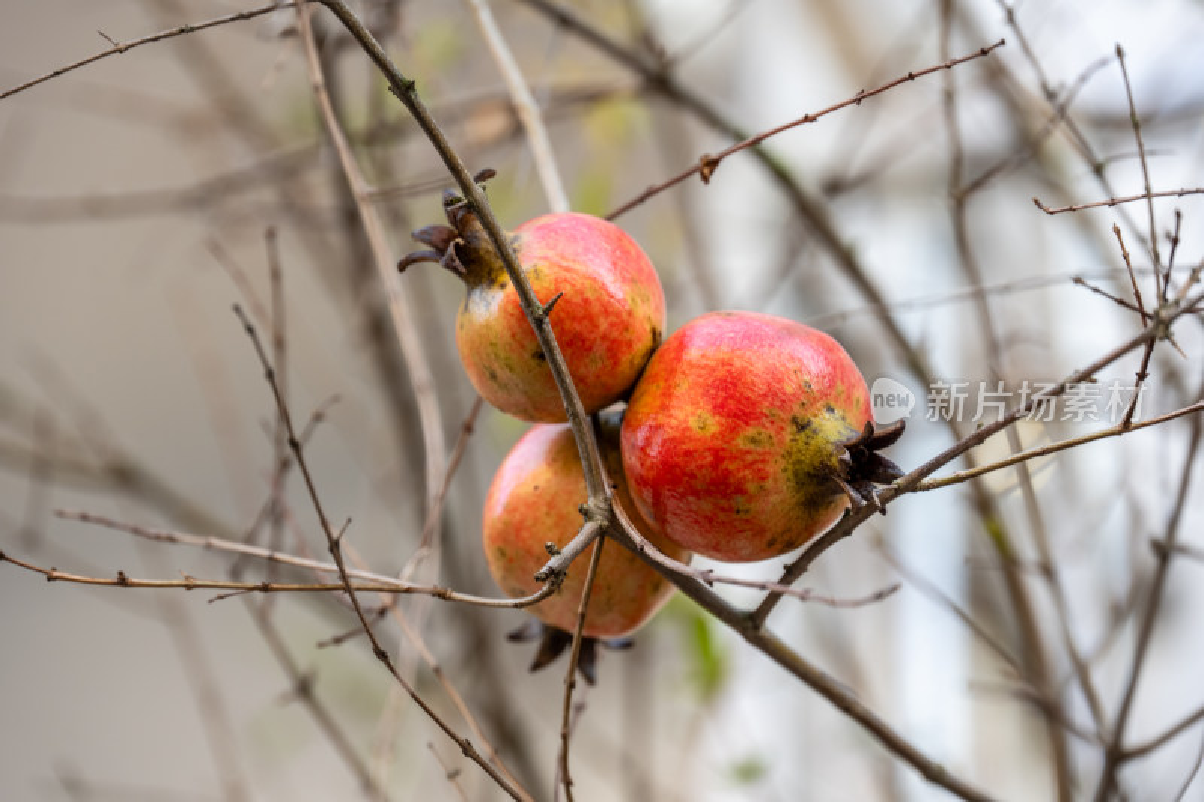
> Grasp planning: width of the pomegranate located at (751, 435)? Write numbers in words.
Eight centimetres.
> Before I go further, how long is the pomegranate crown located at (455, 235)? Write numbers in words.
Four centimetres.
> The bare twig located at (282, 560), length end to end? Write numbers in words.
Seventeen centimetres.
